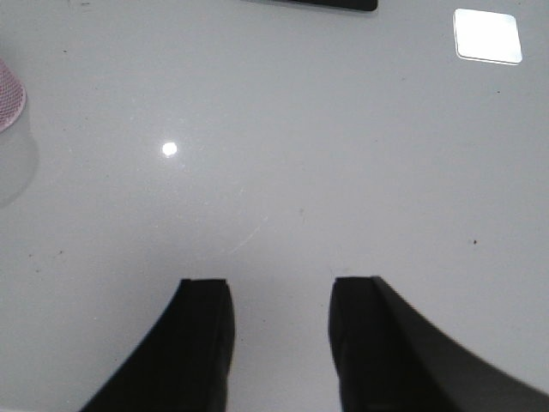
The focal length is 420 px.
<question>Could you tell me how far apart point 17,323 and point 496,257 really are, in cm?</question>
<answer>around 38.4 cm</answer>
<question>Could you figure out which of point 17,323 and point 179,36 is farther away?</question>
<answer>point 179,36</answer>
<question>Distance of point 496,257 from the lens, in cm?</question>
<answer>around 35.9 cm</answer>
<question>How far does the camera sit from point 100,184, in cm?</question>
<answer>around 37.0 cm</answer>
